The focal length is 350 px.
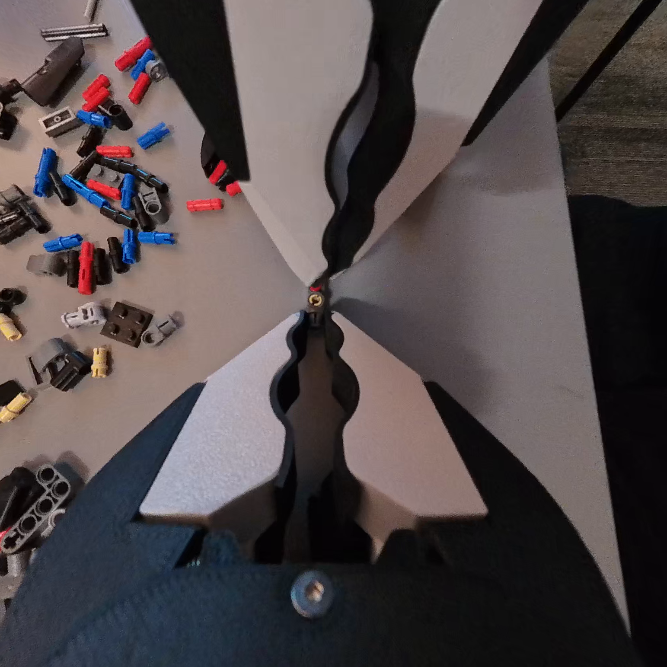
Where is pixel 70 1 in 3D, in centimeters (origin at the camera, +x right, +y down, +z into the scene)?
(-14.0, -17.5, 18.7)

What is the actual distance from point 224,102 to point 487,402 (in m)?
0.14

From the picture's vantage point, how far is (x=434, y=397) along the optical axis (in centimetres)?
9.1

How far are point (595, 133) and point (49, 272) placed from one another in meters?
1.49

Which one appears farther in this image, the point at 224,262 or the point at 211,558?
the point at 224,262

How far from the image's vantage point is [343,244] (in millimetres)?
121

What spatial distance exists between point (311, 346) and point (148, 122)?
0.14m

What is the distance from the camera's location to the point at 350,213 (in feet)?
0.38

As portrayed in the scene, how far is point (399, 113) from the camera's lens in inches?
3.48

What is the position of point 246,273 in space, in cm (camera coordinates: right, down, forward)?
(-4.0, -2.7, 15.8)

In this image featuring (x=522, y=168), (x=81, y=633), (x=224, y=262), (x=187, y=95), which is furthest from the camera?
(x=522, y=168)

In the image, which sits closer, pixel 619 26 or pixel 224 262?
pixel 224 262

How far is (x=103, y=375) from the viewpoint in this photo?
0.14m

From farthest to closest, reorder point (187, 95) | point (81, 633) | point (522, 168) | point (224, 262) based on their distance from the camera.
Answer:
point (522, 168)
point (224, 262)
point (187, 95)
point (81, 633)

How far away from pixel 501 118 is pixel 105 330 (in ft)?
0.70

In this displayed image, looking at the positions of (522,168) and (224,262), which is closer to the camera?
(224,262)

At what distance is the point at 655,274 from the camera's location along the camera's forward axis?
26.7 cm

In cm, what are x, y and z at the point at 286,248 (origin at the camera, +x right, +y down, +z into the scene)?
(-1.5, -2.6, 11.1)

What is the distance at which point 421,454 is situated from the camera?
0.244ft

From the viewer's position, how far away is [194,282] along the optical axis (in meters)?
0.15

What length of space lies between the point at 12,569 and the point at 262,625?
0.14 m

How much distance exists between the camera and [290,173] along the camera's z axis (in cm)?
8.3

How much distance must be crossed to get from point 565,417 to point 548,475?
2.6 cm
